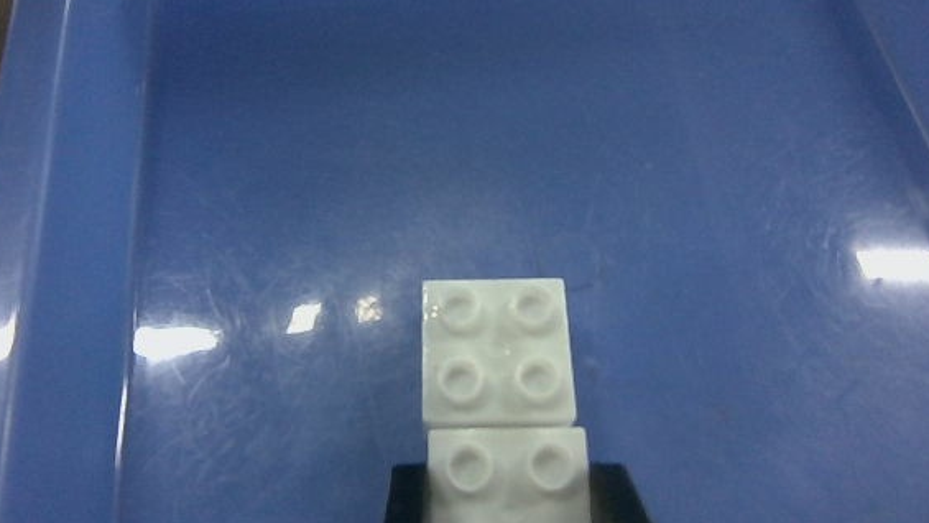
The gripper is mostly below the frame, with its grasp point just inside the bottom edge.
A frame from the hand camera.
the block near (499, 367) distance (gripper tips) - 3 centimeters
